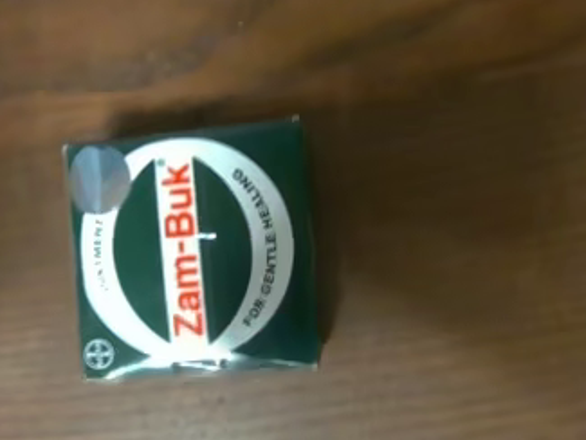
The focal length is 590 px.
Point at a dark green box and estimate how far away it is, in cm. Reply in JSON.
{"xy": [193, 258], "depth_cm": 14.6}
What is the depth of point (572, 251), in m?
0.162
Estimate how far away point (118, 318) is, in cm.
15.0
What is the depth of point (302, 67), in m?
0.168
